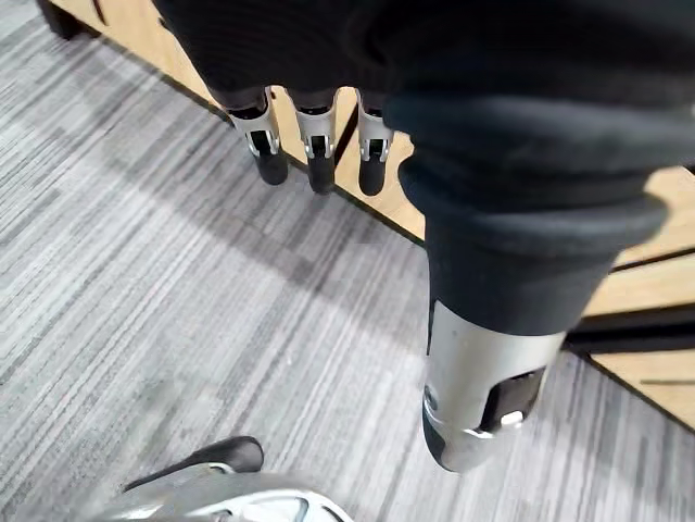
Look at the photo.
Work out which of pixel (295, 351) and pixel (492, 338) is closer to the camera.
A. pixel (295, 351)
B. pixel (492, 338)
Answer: B
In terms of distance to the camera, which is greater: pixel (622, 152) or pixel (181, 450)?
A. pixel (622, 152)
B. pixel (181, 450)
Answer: B
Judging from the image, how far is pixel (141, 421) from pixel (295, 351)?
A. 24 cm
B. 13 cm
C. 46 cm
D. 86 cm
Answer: A
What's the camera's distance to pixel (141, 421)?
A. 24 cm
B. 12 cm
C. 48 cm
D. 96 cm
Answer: C
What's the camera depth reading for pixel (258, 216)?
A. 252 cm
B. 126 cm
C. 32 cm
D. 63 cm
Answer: D
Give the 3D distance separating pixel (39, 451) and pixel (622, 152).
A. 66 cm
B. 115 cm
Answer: A
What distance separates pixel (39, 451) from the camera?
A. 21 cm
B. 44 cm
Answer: B
